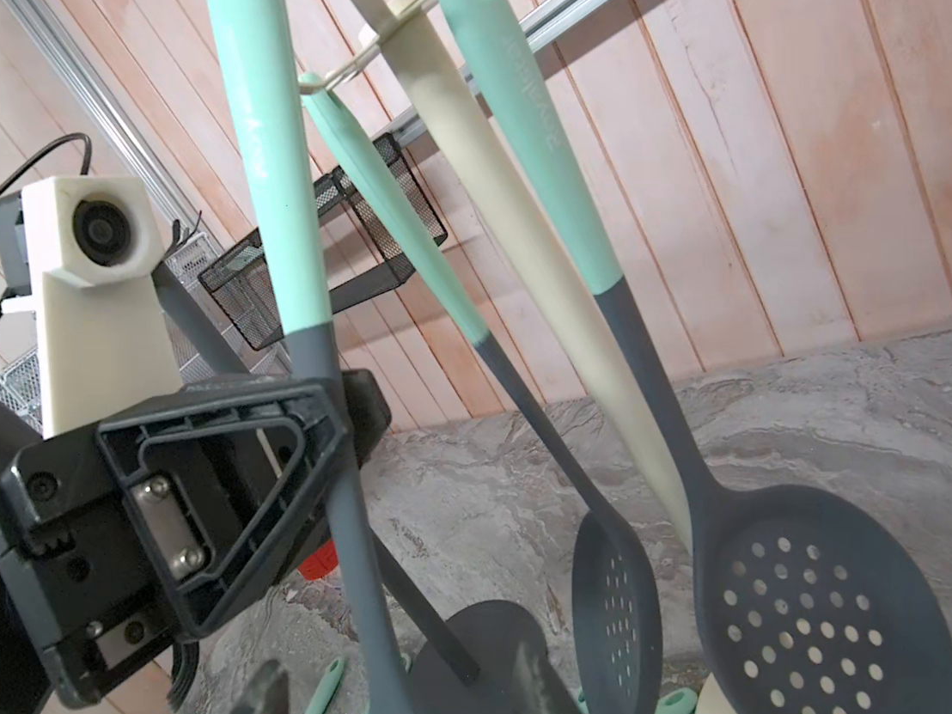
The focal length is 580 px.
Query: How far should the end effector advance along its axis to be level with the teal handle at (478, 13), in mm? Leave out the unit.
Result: 125
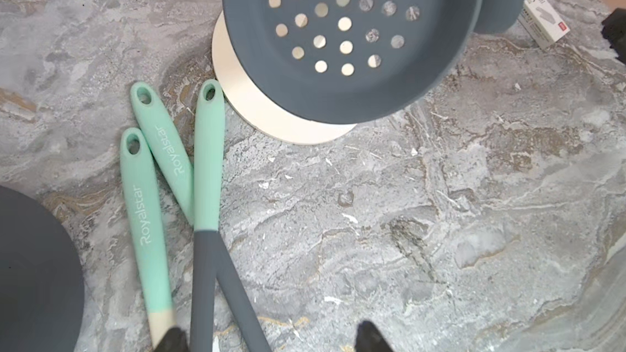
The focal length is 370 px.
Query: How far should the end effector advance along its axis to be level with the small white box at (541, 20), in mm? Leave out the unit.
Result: 314
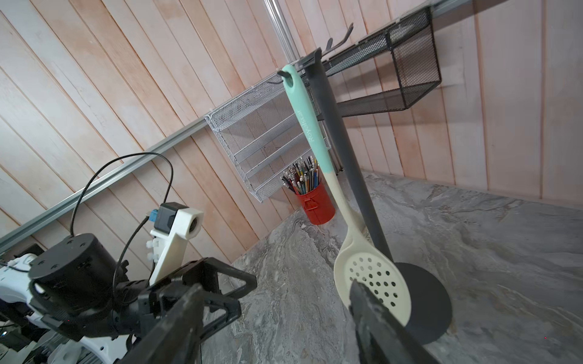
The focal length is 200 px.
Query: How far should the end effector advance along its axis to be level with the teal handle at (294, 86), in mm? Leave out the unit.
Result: 154
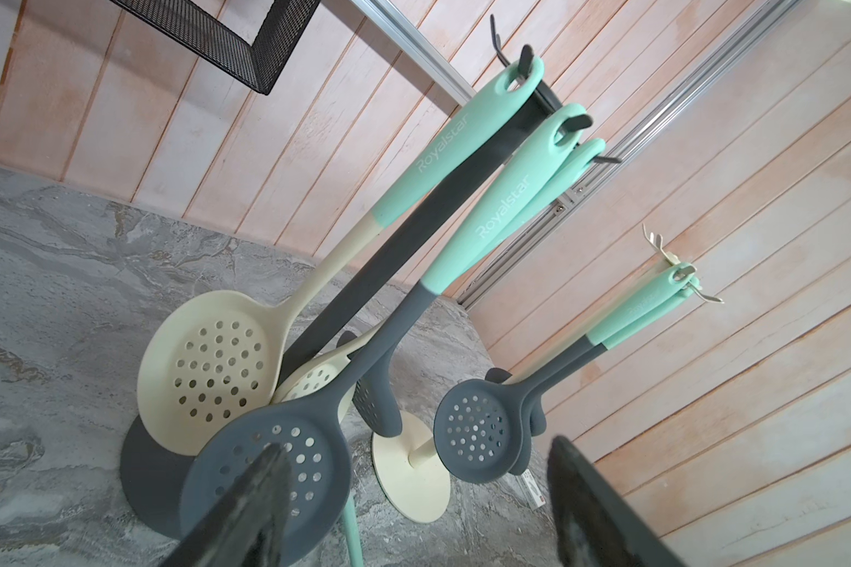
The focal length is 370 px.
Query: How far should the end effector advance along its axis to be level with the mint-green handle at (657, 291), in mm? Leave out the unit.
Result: 225
